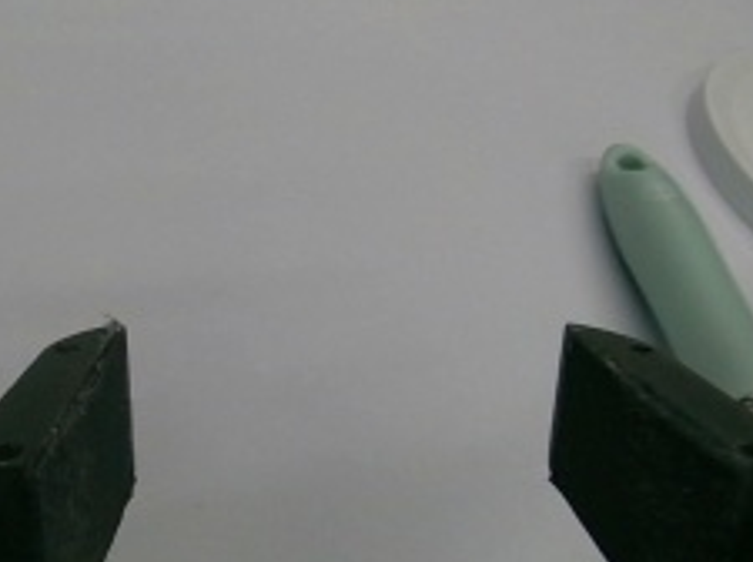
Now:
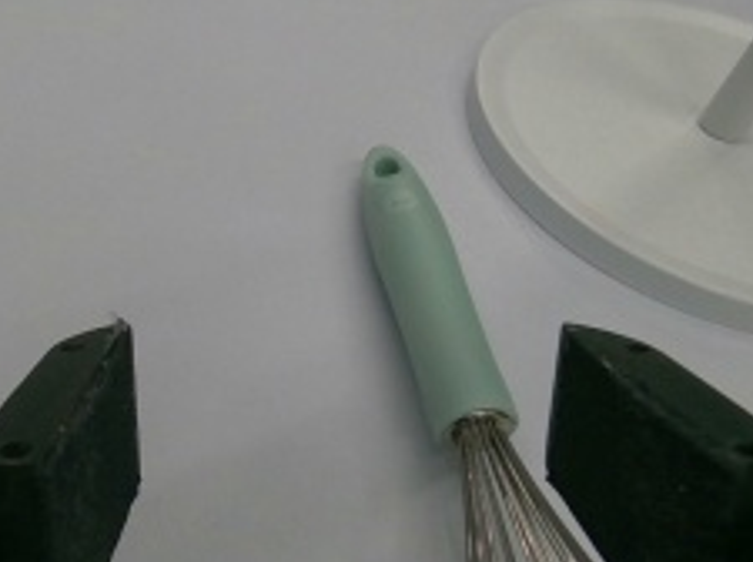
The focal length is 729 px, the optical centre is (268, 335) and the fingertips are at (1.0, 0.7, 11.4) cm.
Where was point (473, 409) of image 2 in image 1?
out of view
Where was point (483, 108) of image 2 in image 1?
[716, 129]
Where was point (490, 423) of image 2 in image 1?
out of view
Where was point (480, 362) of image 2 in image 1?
out of view
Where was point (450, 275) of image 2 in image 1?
[712, 265]
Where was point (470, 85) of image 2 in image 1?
[694, 110]
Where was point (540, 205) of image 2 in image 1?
out of view
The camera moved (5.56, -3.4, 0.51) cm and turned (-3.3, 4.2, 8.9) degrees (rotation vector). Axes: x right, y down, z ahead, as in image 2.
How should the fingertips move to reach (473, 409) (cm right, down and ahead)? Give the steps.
Match in image 1: out of view, so can't triangulate
Estimated depth ≈ 18.0 cm
Right of the camera = (x - centre x) · depth / focal length = (473 - 268) · 18.0 / 729 = 5.1 cm
Down from the camera = (y - centre y) · depth / focal length = (409 - 335) · 18.0 / 729 = 1.8 cm
Offset = (right, down, depth) - fingertips = (5.1, 1.8, 18.0) - (1.0, 0.7, 11.4) = (4.1, 1.1, 6.6) cm
Between the fingers? no
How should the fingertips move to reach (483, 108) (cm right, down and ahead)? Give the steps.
Match in image 1: (716, 129)
Lens distortion: small
Corrected for the turn = (716, 129) rotated by (3.3, -4.2, -8.9) degrees = (615, 30)
Parallax in x = 615 - 483 = 132 px
Pixels from centre = 615 - 268 = 347 px
Depth = (focal length · move right - pixels from centre · move ahead) / parallax = (729 · 5.56 - 347 · 0.51) / 132 = (4053.24 - 176.97) / 132 = 3876.27 / 132 = 29.4 cm
Right of the camera = (x - centre x) · depth / focal length = (483 - 268) · 29.4 / 729 = 8.7 cm
Down from the camera = (y - centre y) · depth / focal length = (108 - 335) · 29.4 / 729 = -9.2 cm
Offset = (right, down, depth) - fingertips = (8.7, -9.2, 29.4) - (1.0, 0.7, 11.4) = (7.7, -9.9, 18.0) cm
Between the fingers? no
